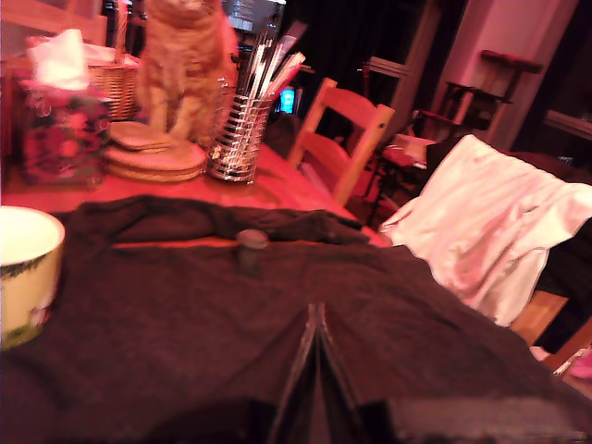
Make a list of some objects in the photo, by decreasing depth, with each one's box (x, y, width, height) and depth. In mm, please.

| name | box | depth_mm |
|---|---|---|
| wooden chair | [288, 79, 106, 126] | 925 |
| wicker basket | [89, 63, 50, 58] | 782 |
| orange cat | [137, 0, 101, 146] | 717 |
| white cloth | [380, 135, 212, 191] | 708 |
| wire utensil holder | [206, 93, 67, 91] | 697 |
| round wooden coaster | [105, 142, 101, 29] | 697 |
| round wooden coaster | [109, 121, 69, 29] | 659 |
| round wooden coaster | [105, 162, 98, 21] | 631 |
| wooden chair | [511, 290, 81, 86] | 605 |
| floral tissue box | [13, 72, 96, 114] | 528 |
| white cloth | [29, 29, 60, 62] | 522 |
| small dark cylinder | [237, 229, 32, 48] | 469 |
| black cloth | [0, 196, 592, 248] | 348 |
| white patterned cup | [0, 205, 65, 144] | 334 |

